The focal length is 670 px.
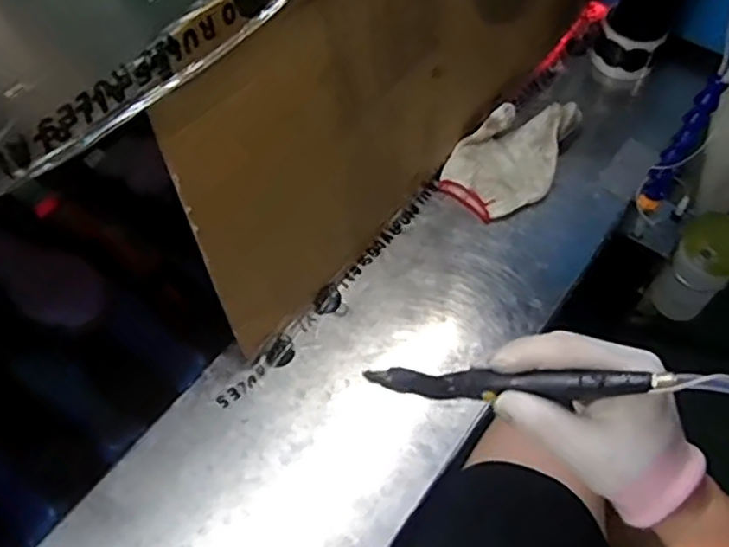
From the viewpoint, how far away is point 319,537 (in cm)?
55.5

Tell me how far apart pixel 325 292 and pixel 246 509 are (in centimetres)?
22.3

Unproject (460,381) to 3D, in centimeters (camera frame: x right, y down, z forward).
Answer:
(5.2, 5.8, 35.9)

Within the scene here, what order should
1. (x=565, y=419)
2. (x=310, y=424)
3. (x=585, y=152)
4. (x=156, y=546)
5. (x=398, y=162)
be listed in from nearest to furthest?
(x=565, y=419) < (x=156, y=546) < (x=310, y=424) < (x=398, y=162) < (x=585, y=152)

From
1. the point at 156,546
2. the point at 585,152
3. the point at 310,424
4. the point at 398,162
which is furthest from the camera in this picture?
the point at 585,152

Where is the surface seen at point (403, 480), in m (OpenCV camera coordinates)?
(0.034, 0.180, 0.572)

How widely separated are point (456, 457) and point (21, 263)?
1.500 ft

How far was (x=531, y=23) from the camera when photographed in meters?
0.783

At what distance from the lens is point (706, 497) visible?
1.136ft

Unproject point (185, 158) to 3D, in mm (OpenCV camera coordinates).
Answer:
(-115, -73, 437)

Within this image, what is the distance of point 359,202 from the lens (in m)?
0.637

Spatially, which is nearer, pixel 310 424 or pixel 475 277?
pixel 310 424

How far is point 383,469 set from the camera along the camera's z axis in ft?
1.919

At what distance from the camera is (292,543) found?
21.75 inches

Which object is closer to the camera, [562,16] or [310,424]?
[310,424]

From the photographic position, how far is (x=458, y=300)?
2.236 feet

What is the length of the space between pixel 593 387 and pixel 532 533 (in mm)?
312

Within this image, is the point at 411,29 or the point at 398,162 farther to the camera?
the point at 398,162

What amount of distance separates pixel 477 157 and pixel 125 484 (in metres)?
0.501

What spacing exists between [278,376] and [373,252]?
0.550ft

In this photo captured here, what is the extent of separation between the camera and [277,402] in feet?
2.028

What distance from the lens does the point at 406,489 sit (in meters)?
0.573

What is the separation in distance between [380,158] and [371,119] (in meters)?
0.051
